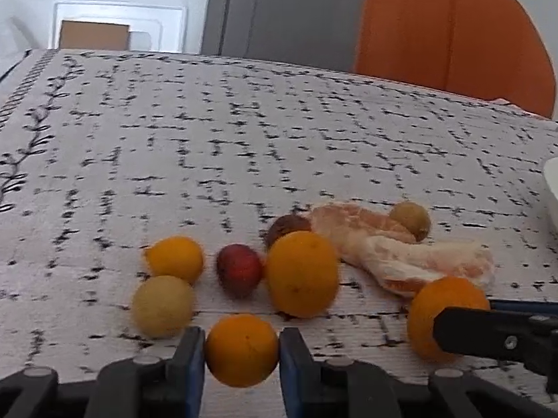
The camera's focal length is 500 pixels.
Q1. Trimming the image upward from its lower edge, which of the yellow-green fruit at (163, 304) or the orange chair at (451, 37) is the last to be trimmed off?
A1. the orange chair

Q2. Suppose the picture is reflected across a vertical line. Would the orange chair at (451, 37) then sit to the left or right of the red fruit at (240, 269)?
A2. left

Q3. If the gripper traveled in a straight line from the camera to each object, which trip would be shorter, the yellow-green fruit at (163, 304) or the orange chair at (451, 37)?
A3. the yellow-green fruit

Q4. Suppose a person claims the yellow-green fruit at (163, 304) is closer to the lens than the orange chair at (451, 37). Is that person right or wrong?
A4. right

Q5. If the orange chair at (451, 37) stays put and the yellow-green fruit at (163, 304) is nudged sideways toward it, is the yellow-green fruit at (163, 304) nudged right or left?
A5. right

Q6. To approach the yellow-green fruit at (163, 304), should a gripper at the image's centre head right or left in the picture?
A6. left

